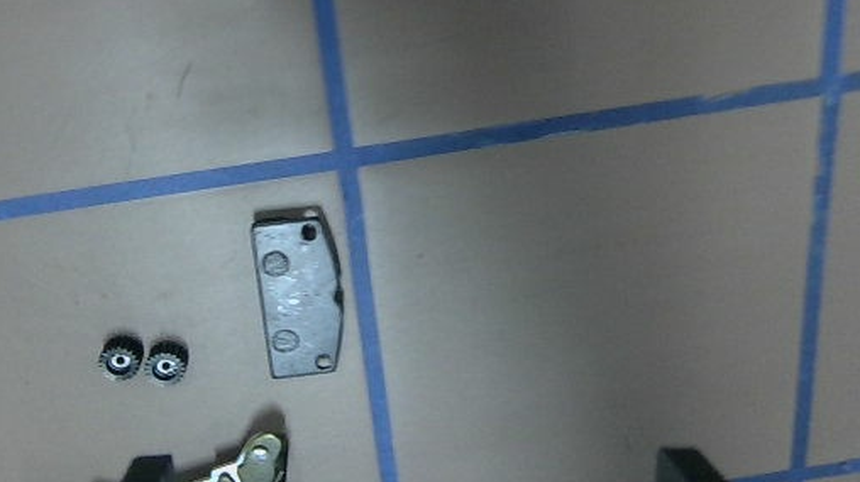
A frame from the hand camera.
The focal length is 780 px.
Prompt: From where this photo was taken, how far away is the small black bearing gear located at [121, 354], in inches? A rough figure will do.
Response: 16 in

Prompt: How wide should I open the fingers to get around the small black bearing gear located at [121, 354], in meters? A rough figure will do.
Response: 0.02 m

